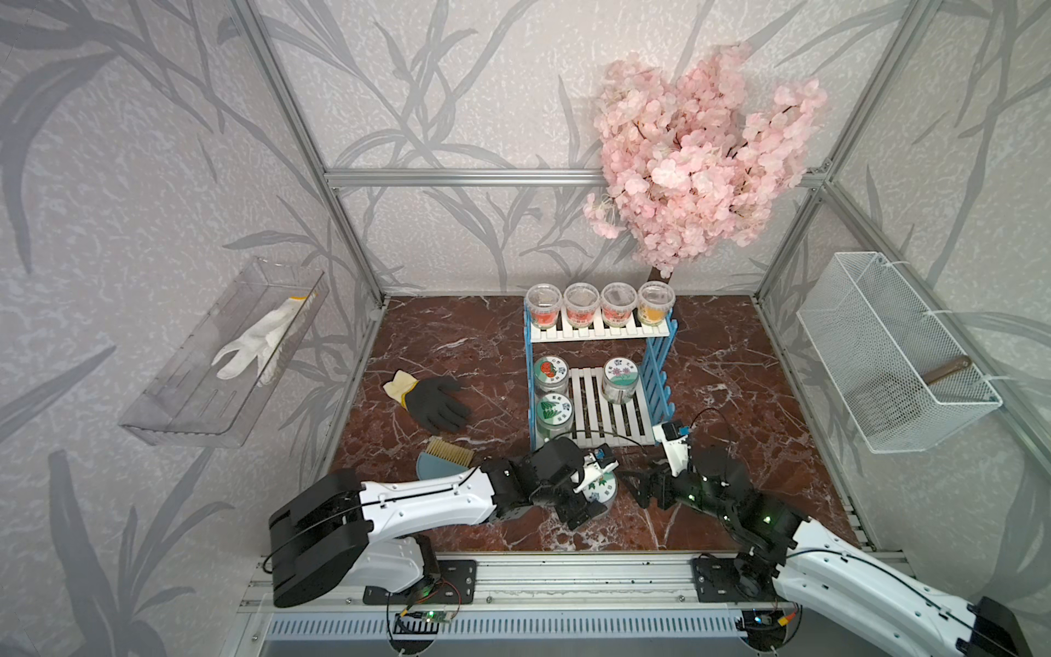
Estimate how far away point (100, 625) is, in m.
0.51
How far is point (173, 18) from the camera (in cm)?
60.6
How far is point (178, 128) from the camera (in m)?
0.61
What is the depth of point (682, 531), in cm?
81.3
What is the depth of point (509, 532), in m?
0.81
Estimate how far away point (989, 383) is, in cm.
59.4
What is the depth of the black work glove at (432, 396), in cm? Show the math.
Endpoints: (414, 415), (451, 376)
True size ≈ 13.2 cm
Apparent size = √((451 − 414)² + (415 − 376)²) = 54 px
Focal length ≈ 400 px
Depth = focal length × true size / apparent size = 400 × 13.2 / 54 = 97.8 cm
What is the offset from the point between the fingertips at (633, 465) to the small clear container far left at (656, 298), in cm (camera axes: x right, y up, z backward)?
3.8, 32.6, 3.1
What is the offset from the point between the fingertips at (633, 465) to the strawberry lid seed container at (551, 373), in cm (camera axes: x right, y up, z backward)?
-16.1, 16.7, -13.8
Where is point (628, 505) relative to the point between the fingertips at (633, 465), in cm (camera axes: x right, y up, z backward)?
-0.1, -9.9, -4.9
